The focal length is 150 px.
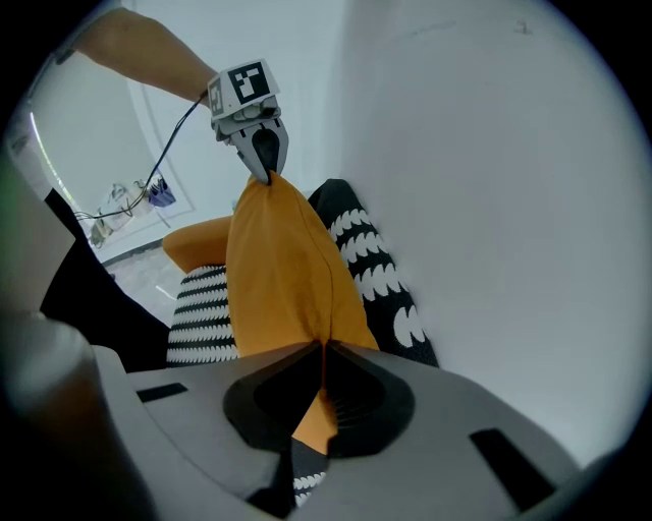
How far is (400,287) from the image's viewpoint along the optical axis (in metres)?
0.186

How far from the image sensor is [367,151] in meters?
0.230

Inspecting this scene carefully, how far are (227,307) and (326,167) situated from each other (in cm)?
56.0

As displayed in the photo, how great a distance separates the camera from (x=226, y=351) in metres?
0.353

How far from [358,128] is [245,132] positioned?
0.205m

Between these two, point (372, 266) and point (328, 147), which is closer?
point (372, 266)

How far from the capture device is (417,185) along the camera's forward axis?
148 mm

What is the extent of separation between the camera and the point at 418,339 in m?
0.151

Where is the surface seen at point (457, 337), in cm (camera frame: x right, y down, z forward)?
(12.8, 7.2, 11.6)

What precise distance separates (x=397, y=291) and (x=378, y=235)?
0.099 meters

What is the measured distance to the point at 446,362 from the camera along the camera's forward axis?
0.408 ft

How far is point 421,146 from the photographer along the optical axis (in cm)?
12.6

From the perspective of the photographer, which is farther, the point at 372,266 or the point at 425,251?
the point at 372,266

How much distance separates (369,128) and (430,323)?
1.010ft

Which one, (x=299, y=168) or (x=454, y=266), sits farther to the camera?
(x=299, y=168)

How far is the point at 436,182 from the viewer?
123 millimetres

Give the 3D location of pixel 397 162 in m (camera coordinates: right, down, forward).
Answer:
(0.090, -0.133, 0.168)

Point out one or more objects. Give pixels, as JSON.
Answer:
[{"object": "cushion", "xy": [280, 275]}]
